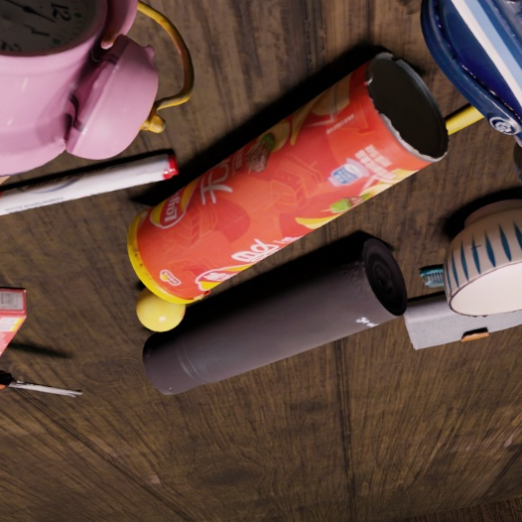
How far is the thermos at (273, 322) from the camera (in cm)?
79.4
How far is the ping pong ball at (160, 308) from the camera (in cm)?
74.4
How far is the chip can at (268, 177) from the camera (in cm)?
56.4
